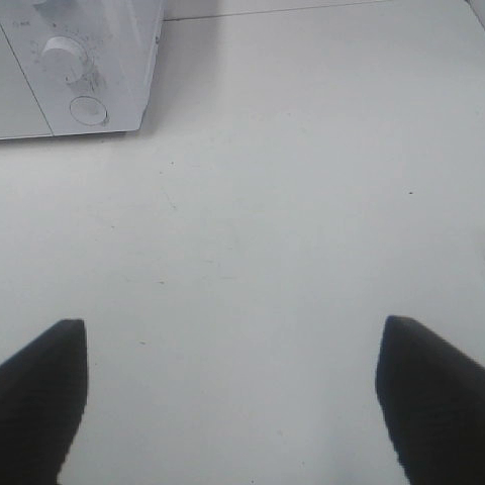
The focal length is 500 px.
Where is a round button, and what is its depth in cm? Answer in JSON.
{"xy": [87, 110], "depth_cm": 50.3}
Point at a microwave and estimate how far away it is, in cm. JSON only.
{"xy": [2, 68], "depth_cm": 46.7}
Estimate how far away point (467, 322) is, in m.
0.38
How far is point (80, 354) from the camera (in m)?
0.11
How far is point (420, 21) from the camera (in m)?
0.64
